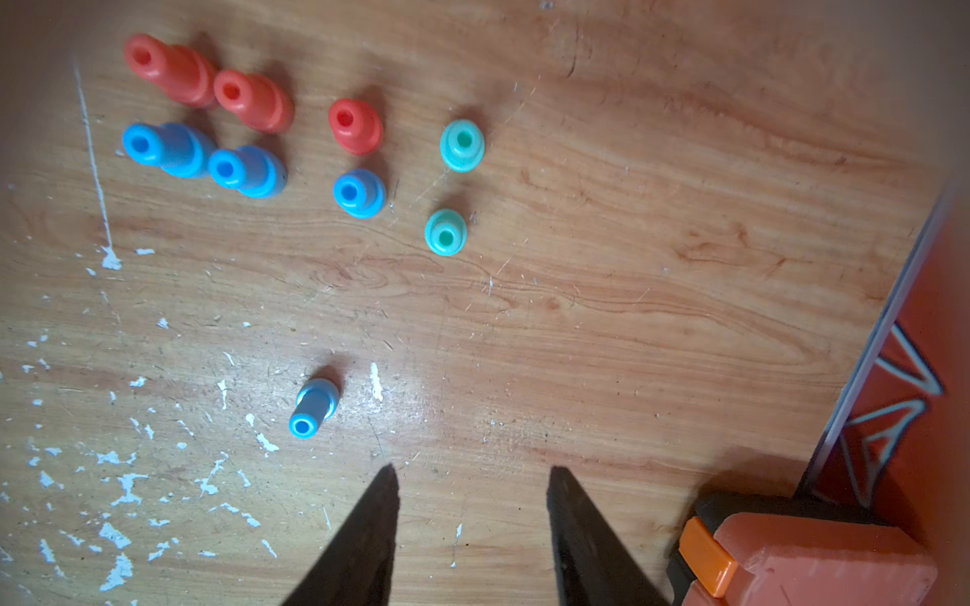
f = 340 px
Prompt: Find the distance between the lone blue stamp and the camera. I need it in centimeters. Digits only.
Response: 21.2

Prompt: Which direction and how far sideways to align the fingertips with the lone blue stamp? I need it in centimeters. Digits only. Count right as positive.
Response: -10.2

